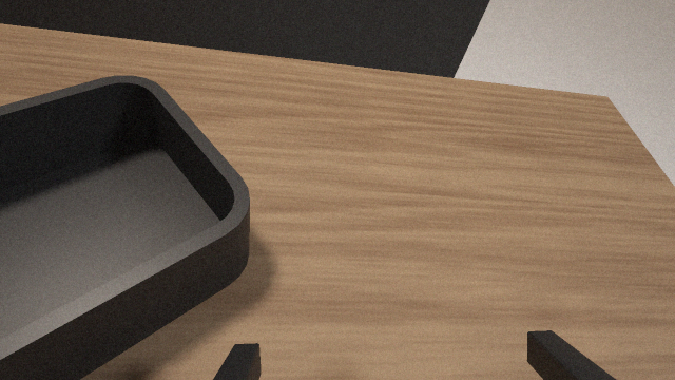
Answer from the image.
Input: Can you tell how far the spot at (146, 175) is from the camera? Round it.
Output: 23 cm
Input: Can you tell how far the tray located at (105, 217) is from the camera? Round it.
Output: 21 cm
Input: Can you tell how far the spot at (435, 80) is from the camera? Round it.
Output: 34 cm
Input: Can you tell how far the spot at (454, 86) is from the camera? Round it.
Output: 34 cm
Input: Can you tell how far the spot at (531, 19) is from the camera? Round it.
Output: 220 cm
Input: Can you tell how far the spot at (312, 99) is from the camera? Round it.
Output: 30 cm
